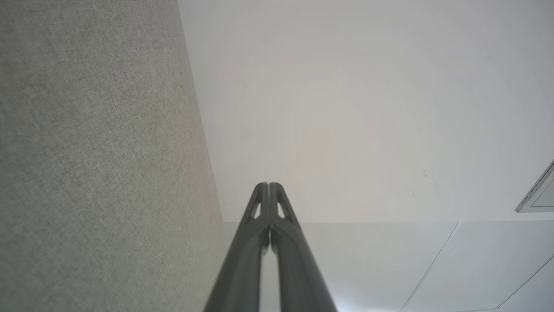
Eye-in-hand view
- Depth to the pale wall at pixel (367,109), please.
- Approx. 54.8 centimeters
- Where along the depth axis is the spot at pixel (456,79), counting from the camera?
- Approx. 50.8 centimeters
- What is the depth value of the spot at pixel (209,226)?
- Approx. 39.9 centimeters
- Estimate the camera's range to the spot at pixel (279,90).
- Approx. 52.7 centimeters
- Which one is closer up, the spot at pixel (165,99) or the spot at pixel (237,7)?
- The spot at pixel (165,99)
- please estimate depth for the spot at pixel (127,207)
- Approx. 18.3 centimeters
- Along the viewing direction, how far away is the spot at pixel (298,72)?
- Approx. 50.9 centimeters
